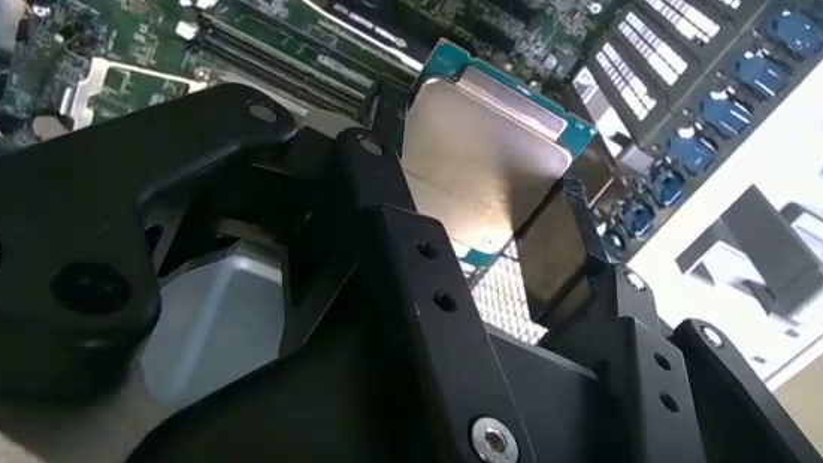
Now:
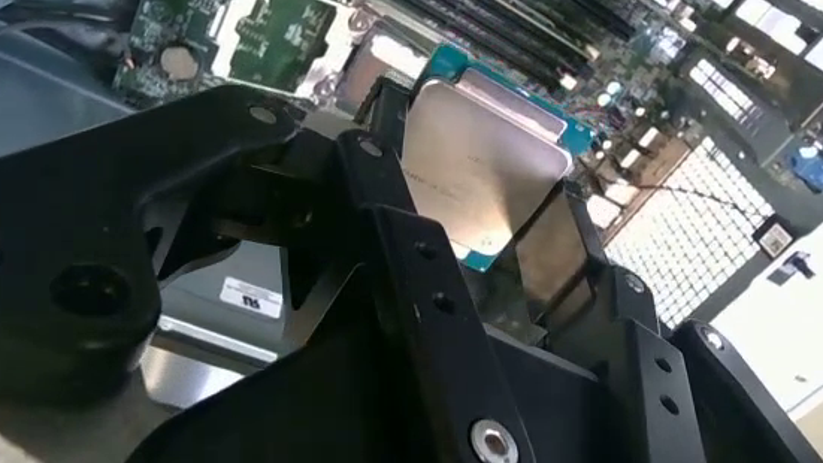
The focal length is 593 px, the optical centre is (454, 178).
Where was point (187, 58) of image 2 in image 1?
[57, 125]
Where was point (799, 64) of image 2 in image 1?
[598, 145]
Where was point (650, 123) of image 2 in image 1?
hidden
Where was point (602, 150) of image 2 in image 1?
hidden
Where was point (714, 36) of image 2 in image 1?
hidden
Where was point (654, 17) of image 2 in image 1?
hidden
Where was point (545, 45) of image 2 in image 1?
hidden
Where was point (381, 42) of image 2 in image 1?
hidden
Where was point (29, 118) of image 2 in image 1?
out of view
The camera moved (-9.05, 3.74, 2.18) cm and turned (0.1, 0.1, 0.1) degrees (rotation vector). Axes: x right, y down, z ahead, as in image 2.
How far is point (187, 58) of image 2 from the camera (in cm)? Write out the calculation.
Match in image 1: (57, 125)
Lens distortion: small
Without the rotation = (57, 125) rotated by (-0.1, -0.1, -0.1) degrees = (55, 127)
Shift in x = 55 - 187 = -132 px
Pixels from centre = 55 - 454 = -399 px
Depth = (focal length * move right - pixels from centre * move ahead) / shift = (593 * (-9.05) - (-399) * 2.18) / (-132) = (-5366.65 - (-869.82)) / (-132) = -4496.83 / (-132) = 34.1 cm
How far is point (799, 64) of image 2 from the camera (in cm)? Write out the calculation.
Match in image 1: (598, 145)
Lens distortion: small
Without the rotation = (598, 145) rotated by (-0.1, -0.1, -0.1) degrees = (597, 146)
Shift in x = 597 - 799 = -202 px
Pixels from centre = 597 - 454 = 143 px
Depth = (focal length * move right - pixels from centre * move ahead) / shift = (593 * (-9.05) - 143 * 2.18) / (-202) = (-5366.65 - 311.74) / (-202) = -5678.39 / (-202) = 28.1 cm
